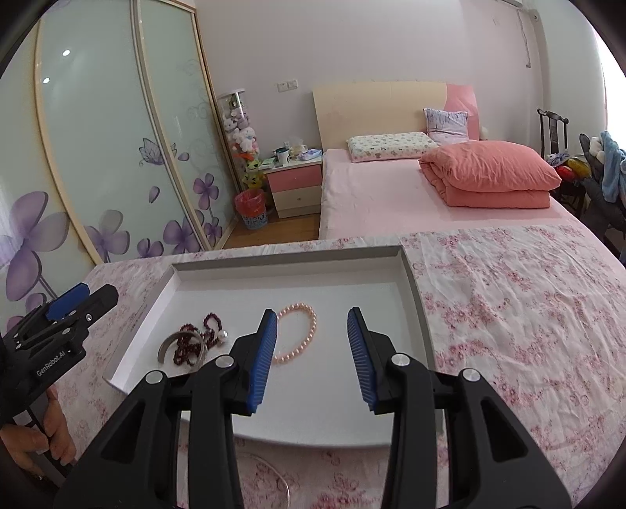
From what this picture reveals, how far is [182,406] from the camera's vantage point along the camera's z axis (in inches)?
2.39

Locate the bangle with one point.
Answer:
[166,344]

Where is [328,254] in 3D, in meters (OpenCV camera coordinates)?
(0.019, 0.000, 0.289)

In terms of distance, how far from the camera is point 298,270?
30.1cm

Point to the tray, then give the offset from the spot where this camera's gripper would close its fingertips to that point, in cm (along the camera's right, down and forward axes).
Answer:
(290, 260), offset (-2.9, -2.9, 17.1)

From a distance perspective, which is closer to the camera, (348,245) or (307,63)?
(348,245)

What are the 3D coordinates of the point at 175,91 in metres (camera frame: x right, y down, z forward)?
(-1.000, -1.188, 1.250)

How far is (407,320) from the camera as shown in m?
0.220

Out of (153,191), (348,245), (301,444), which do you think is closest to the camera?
(301,444)

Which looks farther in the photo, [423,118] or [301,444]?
[423,118]

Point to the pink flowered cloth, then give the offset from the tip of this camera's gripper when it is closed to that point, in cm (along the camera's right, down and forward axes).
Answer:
[509,313], offset (21.4, 2.7, 6.3)

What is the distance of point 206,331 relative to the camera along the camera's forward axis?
0.822ft

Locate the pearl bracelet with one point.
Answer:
(308, 329)

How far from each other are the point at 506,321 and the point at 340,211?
0.953 meters

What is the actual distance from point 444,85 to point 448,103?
0.180m

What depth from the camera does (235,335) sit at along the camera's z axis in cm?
24.7

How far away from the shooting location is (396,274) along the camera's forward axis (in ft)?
0.883

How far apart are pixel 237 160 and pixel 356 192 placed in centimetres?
127.5

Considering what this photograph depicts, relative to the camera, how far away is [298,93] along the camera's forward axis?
1759 millimetres

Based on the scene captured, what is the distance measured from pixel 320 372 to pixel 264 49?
7.653ft

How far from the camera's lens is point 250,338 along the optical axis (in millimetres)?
91
